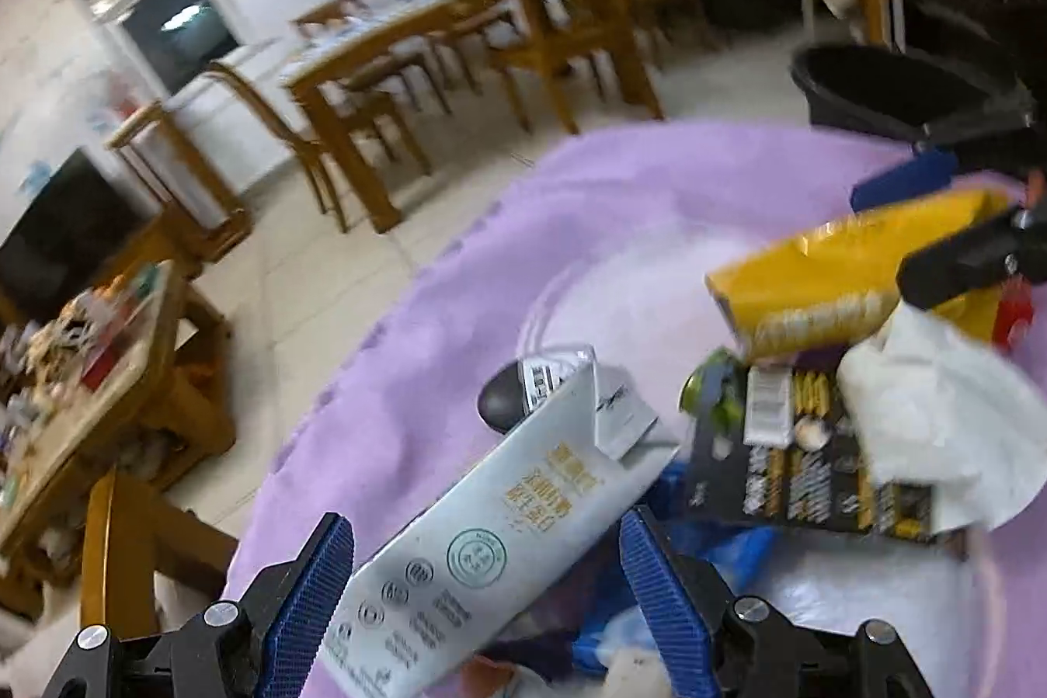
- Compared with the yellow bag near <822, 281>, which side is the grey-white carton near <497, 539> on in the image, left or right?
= left
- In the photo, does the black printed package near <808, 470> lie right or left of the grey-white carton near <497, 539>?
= right
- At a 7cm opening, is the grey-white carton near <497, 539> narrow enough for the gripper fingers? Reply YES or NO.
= YES
